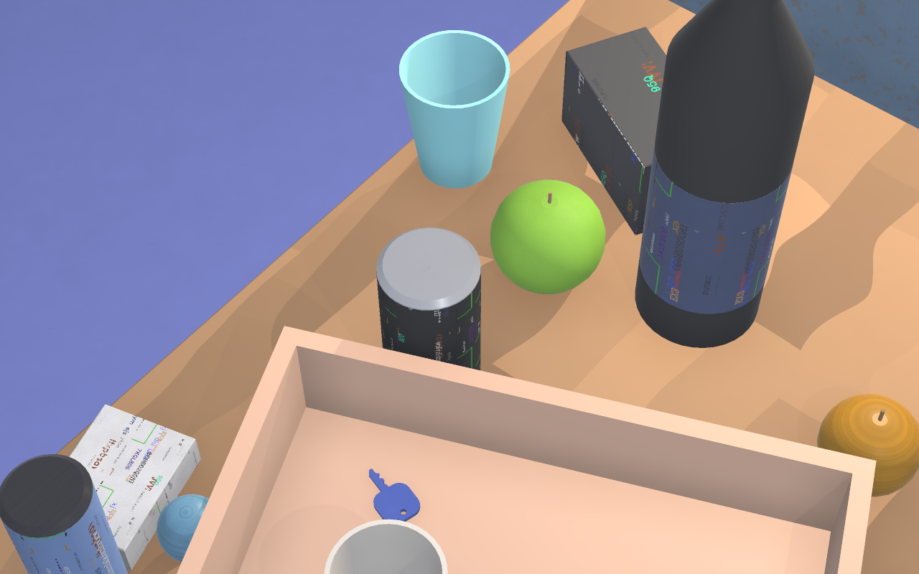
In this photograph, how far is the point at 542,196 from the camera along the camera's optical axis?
1070 millimetres

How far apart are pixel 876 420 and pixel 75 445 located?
0.523 m

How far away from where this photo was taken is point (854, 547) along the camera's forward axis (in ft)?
2.962

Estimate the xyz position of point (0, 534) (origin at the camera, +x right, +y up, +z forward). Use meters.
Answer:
(-0.295, -0.159, 0.997)

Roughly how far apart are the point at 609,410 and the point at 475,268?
0.400ft

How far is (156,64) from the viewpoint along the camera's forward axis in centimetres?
259.6

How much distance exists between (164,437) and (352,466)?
0.408 ft

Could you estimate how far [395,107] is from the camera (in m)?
2.529

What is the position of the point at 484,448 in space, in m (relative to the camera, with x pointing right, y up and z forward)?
(0.016, -0.107, 1.029)

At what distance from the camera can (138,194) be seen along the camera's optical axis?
2.420 metres

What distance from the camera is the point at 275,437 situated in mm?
992

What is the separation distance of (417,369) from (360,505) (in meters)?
0.100

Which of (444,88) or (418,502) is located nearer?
(418,502)

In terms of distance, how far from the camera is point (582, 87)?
1.147m

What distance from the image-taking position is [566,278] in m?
1.070

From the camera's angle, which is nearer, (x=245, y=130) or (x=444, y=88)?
(x=444, y=88)

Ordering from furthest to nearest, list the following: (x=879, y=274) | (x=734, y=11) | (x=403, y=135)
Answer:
(x=403, y=135) → (x=879, y=274) → (x=734, y=11)
